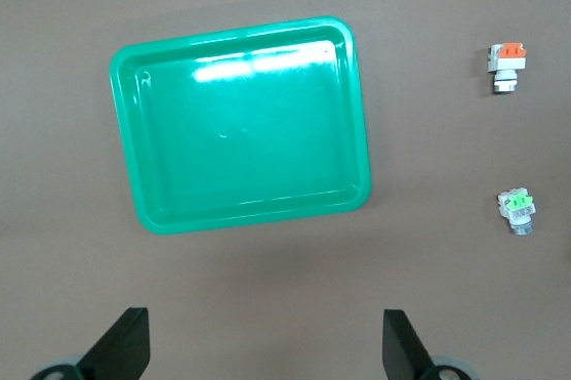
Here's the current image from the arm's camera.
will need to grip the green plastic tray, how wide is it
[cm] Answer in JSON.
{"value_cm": 33.2}
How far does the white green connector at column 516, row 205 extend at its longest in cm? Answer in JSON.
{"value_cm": 6.9}
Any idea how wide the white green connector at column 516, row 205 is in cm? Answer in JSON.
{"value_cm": 4.4}
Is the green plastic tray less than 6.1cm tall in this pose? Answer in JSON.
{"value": true}
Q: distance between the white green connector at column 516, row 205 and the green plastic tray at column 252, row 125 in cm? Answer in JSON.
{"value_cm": 38.7}
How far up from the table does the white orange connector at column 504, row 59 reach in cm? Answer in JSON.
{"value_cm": 2.7}
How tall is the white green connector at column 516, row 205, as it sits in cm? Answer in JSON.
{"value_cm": 2.6}
